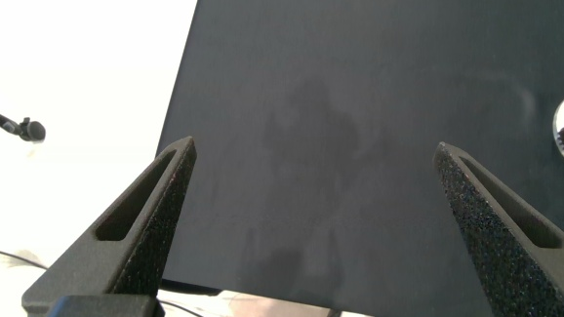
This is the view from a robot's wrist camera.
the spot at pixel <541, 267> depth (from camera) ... 69 mm
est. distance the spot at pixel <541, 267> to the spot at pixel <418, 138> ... 394 mm
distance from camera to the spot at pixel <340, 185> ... 429 mm
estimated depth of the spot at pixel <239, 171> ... 440 mm
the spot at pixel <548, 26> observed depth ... 462 mm
